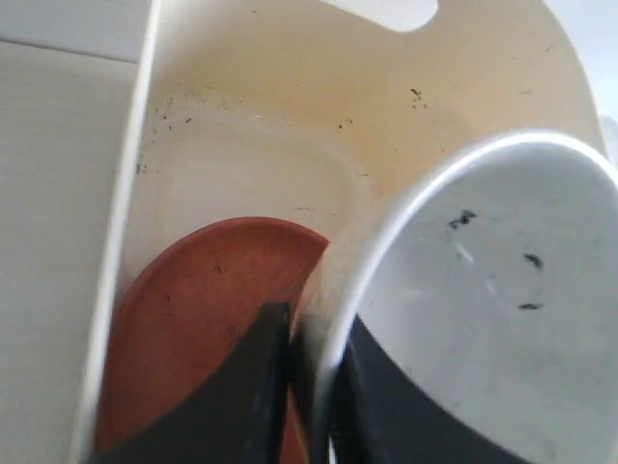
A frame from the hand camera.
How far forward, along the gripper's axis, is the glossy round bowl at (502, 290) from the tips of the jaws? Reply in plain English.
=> Close to 3.9 centimeters.
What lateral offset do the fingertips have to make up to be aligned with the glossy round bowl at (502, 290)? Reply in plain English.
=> Just about 6.4 centimeters right.
